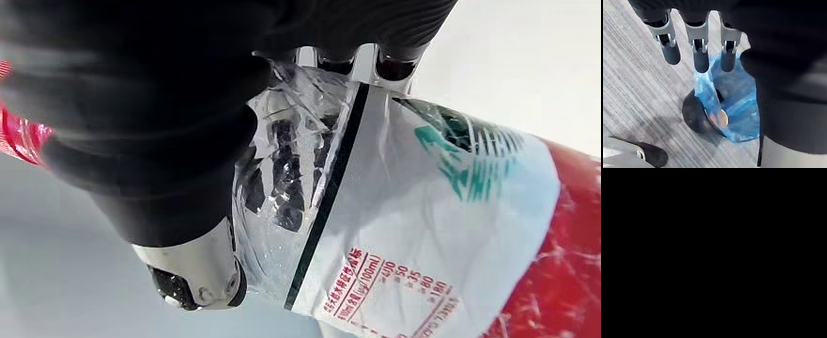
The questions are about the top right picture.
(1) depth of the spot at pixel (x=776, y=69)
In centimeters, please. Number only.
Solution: 6.1
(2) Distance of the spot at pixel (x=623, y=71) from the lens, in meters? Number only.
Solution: 0.566
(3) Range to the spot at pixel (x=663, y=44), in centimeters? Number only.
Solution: 16.3
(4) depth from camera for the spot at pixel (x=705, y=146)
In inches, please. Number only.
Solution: 23.7
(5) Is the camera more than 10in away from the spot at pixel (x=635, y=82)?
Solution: yes
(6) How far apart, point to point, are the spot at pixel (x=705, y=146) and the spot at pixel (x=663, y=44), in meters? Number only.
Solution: 0.500
